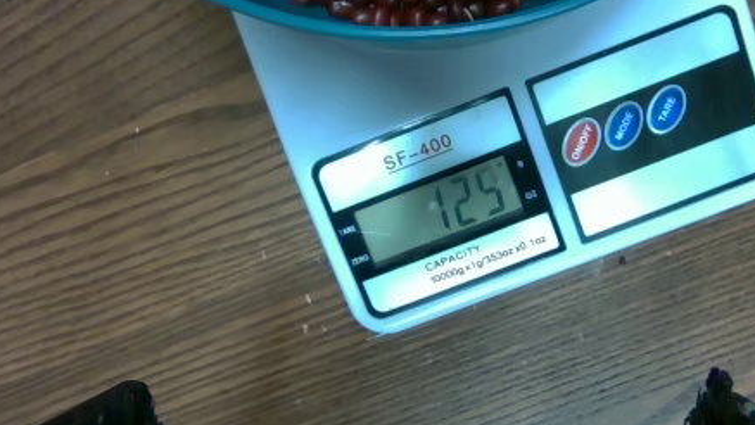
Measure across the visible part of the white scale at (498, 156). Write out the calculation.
Physical size ≈ 15.2 cm
Edge pixels: (298, 181), (748, 15)
Apparent size = sqrt((748 - 298)^2 + (181 - 15)^2) = 480 px
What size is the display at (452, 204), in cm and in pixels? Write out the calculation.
Physical size ≈ 5.1 cm
Edge pixels: (366, 238), (513, 182)
Apparent size = sqrt((513 - 366)^2 + (238 - 182)^2) = 157 px
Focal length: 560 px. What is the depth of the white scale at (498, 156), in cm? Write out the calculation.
Distance from the camera = focal length * physical size / apparent size = 560 * 15.2 / 480 = 17.7 cm
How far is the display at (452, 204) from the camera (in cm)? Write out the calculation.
Distance from the camera = focal length * physical size / apparent size = 560 * 5.1 / 157 = 18.2 cm
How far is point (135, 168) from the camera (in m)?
0.204
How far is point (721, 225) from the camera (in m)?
0.197
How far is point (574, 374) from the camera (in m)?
0.200
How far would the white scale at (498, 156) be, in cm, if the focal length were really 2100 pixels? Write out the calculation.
Distance from the camera = focal length * physical size / apparent size = 2100 * 15.2 / 480 = 66.5 cm
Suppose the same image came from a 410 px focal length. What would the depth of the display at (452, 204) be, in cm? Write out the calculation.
Distance from the camera = focal length * physical size / apparent size = 410 * 5.1 / 157 = 13.3 cm
